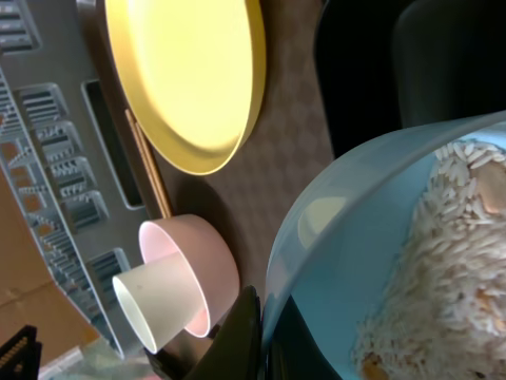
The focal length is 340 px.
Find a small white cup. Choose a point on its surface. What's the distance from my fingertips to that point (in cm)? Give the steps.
Where the fingertips would meet: at (259, 314), depth: about 9.5 cm
Small white cup: at (156, 289), depth: about 29.2 cm
Forward = object depth - fingertip depth = 29.2 - 9.5 = 19.7 cm
Right of the fingertips: about -8.9 cm
Down from the fingertips: about 5.1 cm
Distance = sqrt(forward^2 + right^2 + down^2) = sqrt(19.7^2 + (-8.9)^2 + 5.1^2) = 22.2 cm
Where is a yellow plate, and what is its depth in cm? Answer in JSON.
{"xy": [187, 42], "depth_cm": 24.8}
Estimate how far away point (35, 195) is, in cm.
74.0
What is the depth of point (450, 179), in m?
0.13
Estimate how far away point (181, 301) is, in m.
0.30
